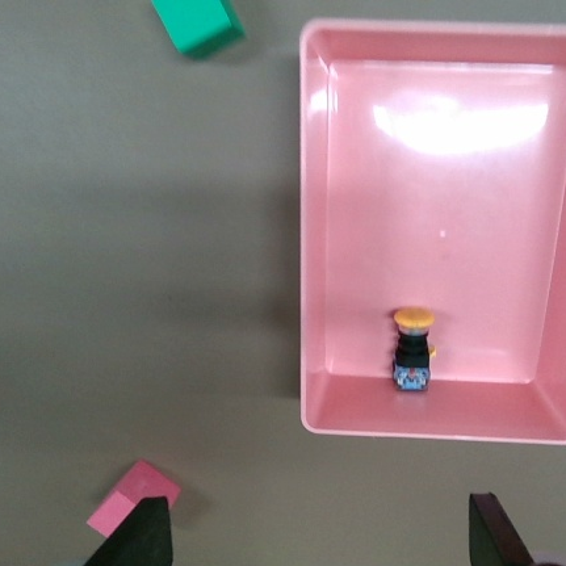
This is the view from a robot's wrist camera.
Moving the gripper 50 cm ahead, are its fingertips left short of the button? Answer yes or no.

No

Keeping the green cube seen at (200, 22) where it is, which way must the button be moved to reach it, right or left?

Left

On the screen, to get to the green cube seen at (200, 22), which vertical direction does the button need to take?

Up

